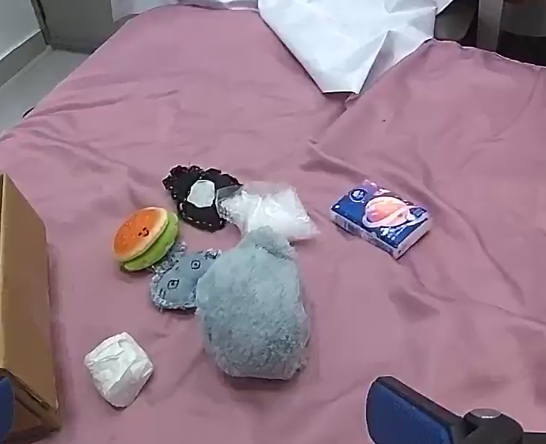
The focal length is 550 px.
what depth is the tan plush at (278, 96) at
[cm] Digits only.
not in frame
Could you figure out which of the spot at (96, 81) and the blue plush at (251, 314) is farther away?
spot at (96, 81)
